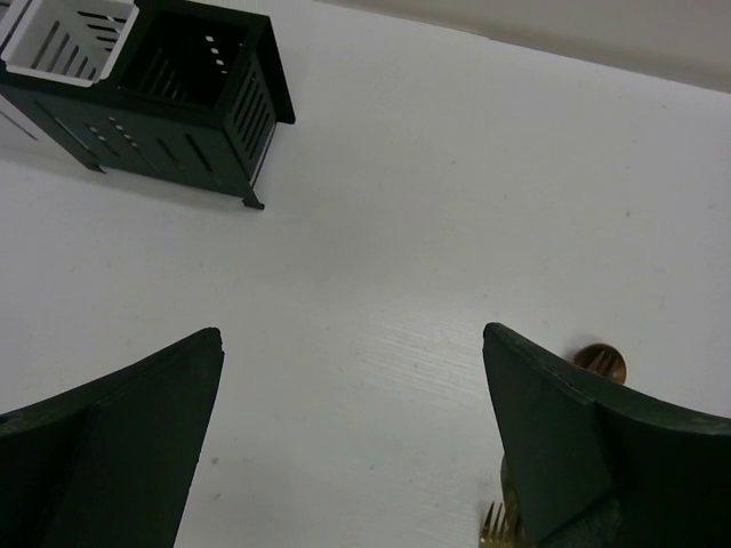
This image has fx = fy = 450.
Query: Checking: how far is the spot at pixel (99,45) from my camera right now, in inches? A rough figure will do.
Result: 16
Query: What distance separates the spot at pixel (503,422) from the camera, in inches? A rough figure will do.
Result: 5
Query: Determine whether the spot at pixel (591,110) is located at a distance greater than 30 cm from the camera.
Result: yes
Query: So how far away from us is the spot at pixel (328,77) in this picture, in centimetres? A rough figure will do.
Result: 48
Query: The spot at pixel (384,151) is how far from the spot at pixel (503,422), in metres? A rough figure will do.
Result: 0.37
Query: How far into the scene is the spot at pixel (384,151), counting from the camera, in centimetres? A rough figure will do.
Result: 45
